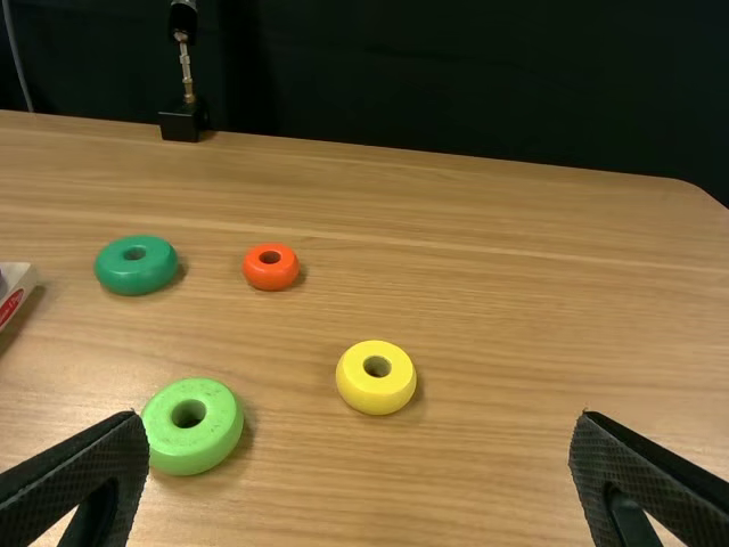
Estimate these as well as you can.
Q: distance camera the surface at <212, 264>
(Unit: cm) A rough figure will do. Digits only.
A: 36
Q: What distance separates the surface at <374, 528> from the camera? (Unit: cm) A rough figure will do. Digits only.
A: 21
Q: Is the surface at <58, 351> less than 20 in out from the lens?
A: yes
